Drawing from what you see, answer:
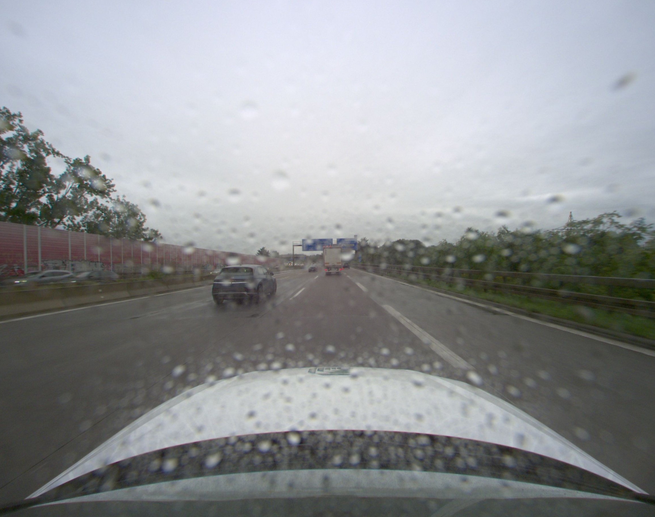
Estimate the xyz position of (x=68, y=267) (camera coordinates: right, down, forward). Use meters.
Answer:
(-30.30, 1.03, 32.30)

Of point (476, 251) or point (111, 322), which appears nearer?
point (111, 322)

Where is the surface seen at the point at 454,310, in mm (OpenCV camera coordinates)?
(3965, 1610, 8582)

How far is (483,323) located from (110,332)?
29.6 feet

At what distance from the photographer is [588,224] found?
576 inches

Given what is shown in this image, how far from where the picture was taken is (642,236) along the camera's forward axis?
13699 millimetres

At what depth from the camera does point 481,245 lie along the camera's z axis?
2065 cm

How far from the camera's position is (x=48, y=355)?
483 cm

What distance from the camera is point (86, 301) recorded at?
11958 millimetres

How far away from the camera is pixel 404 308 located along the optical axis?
30.2ft

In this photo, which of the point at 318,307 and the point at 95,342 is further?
the point at 318,307

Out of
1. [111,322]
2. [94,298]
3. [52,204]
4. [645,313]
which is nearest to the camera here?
[645,313]

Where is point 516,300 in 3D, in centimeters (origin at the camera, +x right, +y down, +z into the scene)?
(646, 141, 942)

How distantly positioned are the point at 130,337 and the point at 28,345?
172 centimetres

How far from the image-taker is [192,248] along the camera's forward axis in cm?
6069

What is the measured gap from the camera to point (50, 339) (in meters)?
5.96

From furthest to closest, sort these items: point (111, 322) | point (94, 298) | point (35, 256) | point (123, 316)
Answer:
point (35, 256), point (94, 298), point (123, 316), point (111, 322)

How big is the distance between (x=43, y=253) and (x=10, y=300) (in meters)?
28.2

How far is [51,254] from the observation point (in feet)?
99.2

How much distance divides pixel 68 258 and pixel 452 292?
41.0 metres

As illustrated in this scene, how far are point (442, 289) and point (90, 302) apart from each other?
1660cm

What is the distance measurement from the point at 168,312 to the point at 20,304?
535 centimetres

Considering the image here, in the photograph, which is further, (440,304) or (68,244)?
(68,244)
